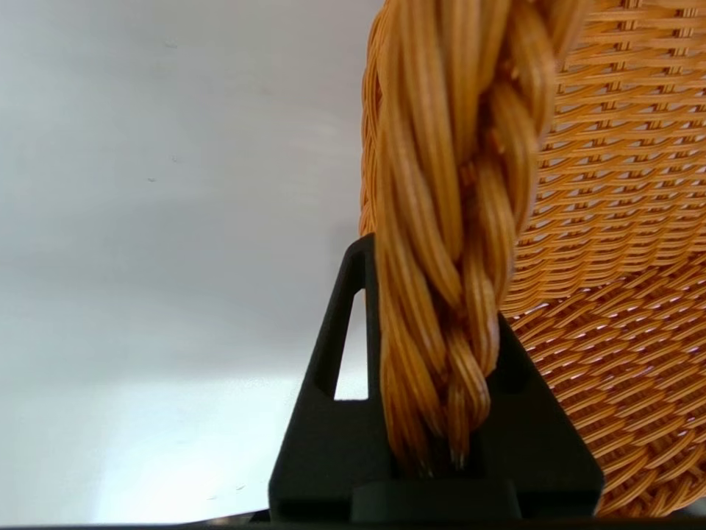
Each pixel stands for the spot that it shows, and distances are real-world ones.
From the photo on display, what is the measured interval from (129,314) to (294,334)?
78 mm

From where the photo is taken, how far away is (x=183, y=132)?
0.17m

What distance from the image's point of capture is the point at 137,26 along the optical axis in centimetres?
14.9

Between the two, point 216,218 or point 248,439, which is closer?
point 216,218

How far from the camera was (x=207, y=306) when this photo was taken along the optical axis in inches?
8.49

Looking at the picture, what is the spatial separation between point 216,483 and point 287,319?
4.89 inches

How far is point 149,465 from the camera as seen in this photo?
0.840 feet

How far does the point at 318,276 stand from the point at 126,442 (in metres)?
0.13

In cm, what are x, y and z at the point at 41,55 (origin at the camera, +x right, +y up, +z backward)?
(-9.3, 6.2, -14.5)

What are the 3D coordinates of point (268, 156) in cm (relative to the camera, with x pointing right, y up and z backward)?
(-3.3, 4.2, -18.8)

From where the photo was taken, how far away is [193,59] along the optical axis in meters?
0.16

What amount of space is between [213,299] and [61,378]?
0.07 meters

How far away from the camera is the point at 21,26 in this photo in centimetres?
13.9

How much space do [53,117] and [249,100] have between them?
6.2cm

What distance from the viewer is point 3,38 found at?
0.14m

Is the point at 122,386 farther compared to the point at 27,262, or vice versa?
the point at 122,386

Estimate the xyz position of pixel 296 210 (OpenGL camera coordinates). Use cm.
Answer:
(-2.4, 2.4, -20.6)

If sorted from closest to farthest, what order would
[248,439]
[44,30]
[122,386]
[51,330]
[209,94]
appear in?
[44,30]
[209,94]
[51,330]
[122,386]
[248,439]

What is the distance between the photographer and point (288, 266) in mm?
221

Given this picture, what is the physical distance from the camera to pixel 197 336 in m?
0.22

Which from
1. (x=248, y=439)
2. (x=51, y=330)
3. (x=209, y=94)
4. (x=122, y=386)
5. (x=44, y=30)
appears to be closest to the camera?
(x=44, y=30)

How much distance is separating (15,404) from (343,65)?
19.7 cm

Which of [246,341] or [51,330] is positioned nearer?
[51,330]
